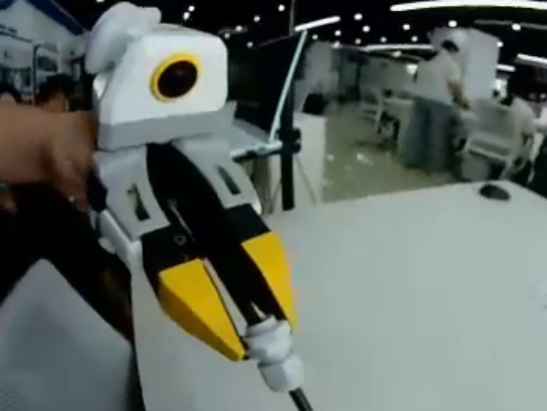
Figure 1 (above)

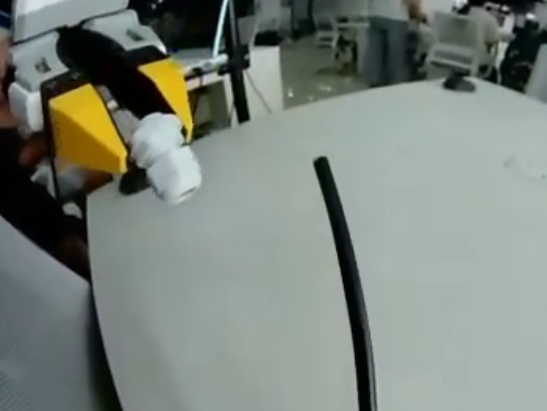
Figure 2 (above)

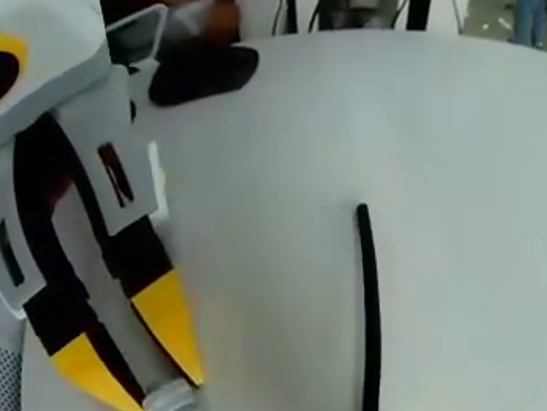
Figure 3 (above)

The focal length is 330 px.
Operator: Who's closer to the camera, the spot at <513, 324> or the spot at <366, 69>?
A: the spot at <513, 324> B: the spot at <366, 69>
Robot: A
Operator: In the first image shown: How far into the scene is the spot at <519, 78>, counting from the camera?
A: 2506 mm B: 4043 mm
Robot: A
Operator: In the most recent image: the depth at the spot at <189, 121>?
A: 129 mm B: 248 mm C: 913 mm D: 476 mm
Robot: B
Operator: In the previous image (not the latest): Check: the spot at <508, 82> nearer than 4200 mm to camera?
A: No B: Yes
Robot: B
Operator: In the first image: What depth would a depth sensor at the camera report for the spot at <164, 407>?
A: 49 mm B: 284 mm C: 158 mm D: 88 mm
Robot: B
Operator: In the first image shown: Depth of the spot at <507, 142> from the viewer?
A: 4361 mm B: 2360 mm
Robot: B
